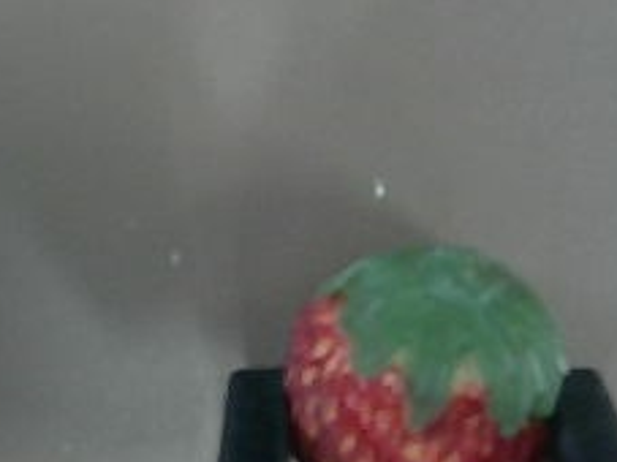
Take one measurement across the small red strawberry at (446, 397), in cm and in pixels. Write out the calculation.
Physical size ≈ 3.0 cm
Opposite edges: (289, 354), (546, 424)
Size in pixels = √((546 - 289)² + (424 - 354)²) = 266 px
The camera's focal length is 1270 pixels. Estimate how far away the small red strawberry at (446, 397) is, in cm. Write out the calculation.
Depth = focal length · physical size / size in pixels = 1270 · 3.0 / 266 = 14.3 cm
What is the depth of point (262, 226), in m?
0.150
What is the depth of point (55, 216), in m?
0.145
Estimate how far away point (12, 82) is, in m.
0.138
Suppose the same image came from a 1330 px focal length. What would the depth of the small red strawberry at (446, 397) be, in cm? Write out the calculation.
Depth = focal length · physical size / size in pixels = 1330 · 3.0 / 266 = 15.0 cm
